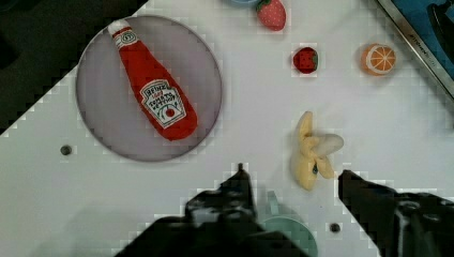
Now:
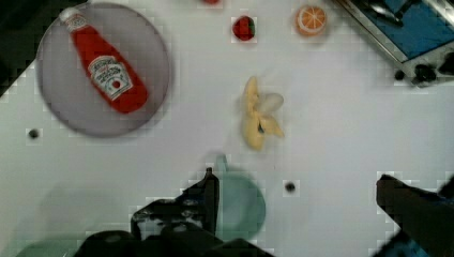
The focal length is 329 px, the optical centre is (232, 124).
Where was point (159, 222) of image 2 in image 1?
on the gripper
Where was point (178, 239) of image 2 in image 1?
on the gripper
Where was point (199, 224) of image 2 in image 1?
on the gripper
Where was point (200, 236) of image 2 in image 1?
on the gripper
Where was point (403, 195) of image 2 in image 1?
on the gripper
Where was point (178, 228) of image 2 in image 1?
on the gripper
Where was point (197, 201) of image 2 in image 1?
on the gripper
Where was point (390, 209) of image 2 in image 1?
on the gripper
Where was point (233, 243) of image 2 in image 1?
on the gripper
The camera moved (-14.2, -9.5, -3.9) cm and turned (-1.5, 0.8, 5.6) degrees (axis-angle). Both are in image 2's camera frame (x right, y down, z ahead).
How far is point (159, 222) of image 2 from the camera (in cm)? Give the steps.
Same point in image 1: it moves with the camera, so can't triangulate
Estimated depth ~ 10.9 cm
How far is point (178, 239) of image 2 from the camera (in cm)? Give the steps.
Same point in image 1: it moves with the camera, so can't triangulate
Estimated depth ~ 9.5 cm
